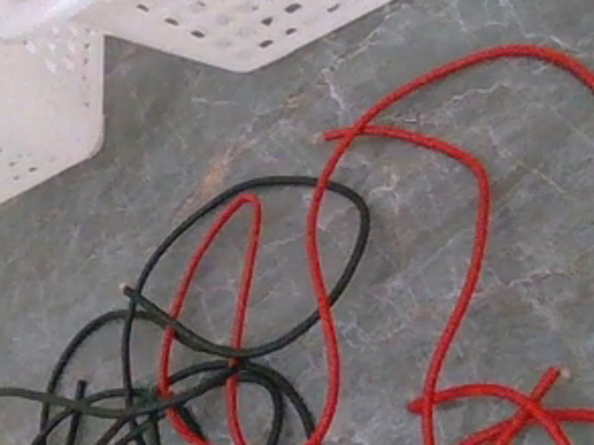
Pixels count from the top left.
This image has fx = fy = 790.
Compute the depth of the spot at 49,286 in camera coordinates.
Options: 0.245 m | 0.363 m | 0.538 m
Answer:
0.363 m
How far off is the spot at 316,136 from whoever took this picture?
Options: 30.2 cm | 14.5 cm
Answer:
30.2 cm
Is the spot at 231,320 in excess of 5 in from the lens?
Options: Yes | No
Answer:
Yes
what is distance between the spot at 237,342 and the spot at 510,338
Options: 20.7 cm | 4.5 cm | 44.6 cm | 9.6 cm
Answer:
9.6 cm
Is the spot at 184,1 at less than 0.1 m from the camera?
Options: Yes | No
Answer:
No
